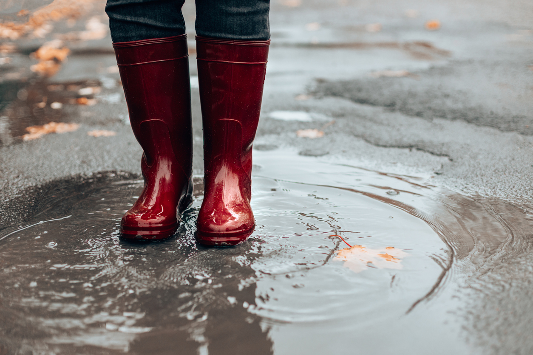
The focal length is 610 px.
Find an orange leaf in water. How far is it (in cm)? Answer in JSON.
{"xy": [370, 258], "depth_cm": 89.0}
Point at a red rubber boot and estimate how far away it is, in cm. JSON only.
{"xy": [228, 134], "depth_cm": 95.3}
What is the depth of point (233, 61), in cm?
91.3
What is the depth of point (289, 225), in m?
0.983
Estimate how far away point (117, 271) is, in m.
0.863
